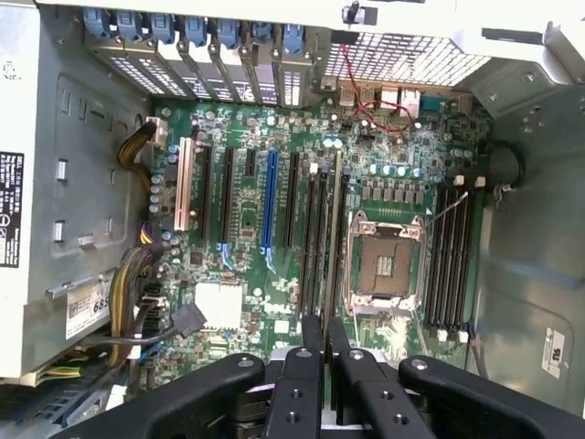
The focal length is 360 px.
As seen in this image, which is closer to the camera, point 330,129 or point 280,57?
point 280,57

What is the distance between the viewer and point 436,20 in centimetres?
18.9

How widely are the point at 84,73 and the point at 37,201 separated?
0.093 m

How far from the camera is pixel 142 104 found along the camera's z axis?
323mm

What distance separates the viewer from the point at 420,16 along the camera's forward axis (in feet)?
0.615

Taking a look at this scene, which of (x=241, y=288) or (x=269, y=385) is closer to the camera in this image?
(x=269, y=385)

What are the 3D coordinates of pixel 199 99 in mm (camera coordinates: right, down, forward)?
(-86, -116, 335)

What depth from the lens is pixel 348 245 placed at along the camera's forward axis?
1.114 feet

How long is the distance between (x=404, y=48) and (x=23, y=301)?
0.922 ft

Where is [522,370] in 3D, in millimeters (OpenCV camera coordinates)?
(182, 116, 280)

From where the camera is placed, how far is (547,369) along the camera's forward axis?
0.253 meters

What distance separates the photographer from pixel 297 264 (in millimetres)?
348

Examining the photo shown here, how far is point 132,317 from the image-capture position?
27.9 centimetres

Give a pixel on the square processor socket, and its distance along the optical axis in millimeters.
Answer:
(384, 265), 348 millimeters

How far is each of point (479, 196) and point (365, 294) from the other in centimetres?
14.6

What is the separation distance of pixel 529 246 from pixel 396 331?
141 millimetres

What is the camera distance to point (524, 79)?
23.4cm
